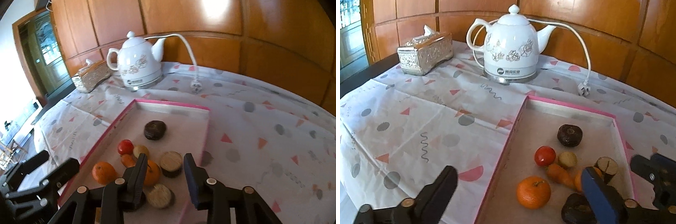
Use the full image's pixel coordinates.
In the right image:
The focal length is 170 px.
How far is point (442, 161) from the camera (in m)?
0.23
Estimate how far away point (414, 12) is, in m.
0.59
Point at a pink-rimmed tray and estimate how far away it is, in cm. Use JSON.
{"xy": [517, 120], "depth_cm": 27.5}
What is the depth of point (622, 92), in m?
0.47
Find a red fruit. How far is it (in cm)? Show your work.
Location: (544, 155)
Endpoints: (534, 156), (556, 156)
Size in pixels = 556 - 534 = 22 px
True size ≈ 3.0 cm
Depth = focal length × true size / size in pixels = 170 × 3.0 / 22 = 23.2 cm
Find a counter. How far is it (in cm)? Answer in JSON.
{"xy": [409, 120], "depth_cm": 28.6}
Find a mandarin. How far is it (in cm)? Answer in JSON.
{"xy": [533, 192], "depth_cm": 16.7}
